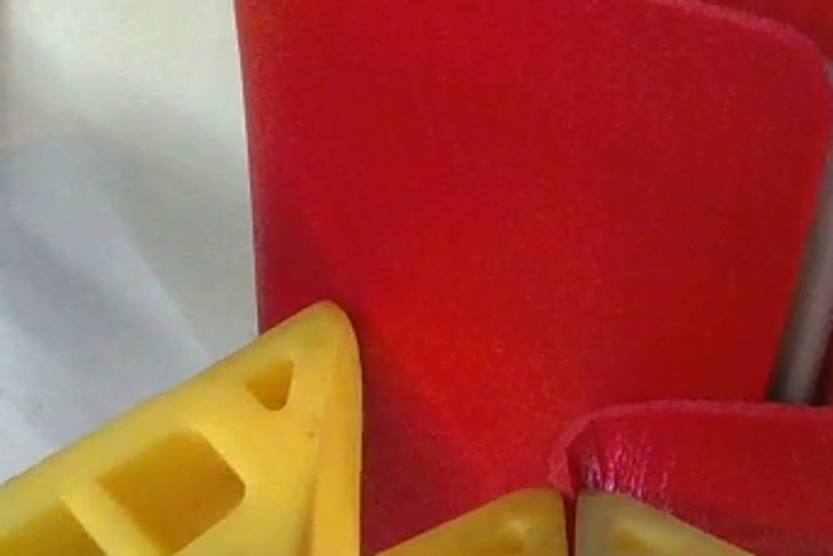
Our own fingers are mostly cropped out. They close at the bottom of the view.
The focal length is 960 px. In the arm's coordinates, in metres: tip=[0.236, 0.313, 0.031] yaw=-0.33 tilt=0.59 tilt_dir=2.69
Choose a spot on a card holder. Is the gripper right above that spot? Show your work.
Card holder: pixel (516, 200)
Spot straight below the gripper: (668, 438)
Error right in the picture ≈ -0.013 m
Error up in the picture ≈ 0.029 m
Picture right, in the arm's axes = (cos(yaw), sin(yaw)) = (cos(-0.33), sin(-0.33)) = (0.946, -0.324)
Picture up, in the arm's axes = (-sin(yaw), cos(yaw)) = (0.324, 0.946)
Move = error right * picture right + error up * picture up = -0.013 * (0.946, -0.324) + 0.029 * (0.324, 0.946) = (-0.003, 0.032) m
Goal = tip + move = (0.236, 0.313) + (-0.003, 0.032) = (0.233, 0.345) m
Distance to move = sqrt((-0.003)^2 + 0.032^2) = 0.032 m
Lined up (within 0.02 m)? 0.032 >= 0.02, so no
